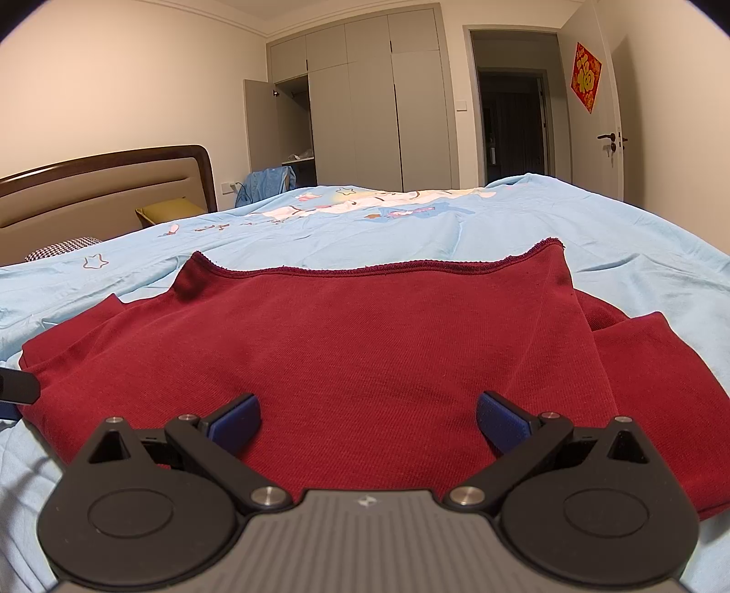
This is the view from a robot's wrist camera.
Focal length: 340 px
Depth comparison between the dark doorway at column 511, row 123 and the yellow pillow at column 169, row 212: which is farther?

The dark doorway.

Camera distance of the white door at column 607, row 137? In cm, please.

151 centimeters.

Let me know the depth of the surface at column 248, row 128. In cm, please.

270 centimeters.

Is the surface at column 122, row 176 in excess of 120 centimeters from the lens? True or false?

True.

The wooden headboard at column 105, row 183 or the surface at column 453, row 173, farther from camera?

The surface at column 453, row 173.

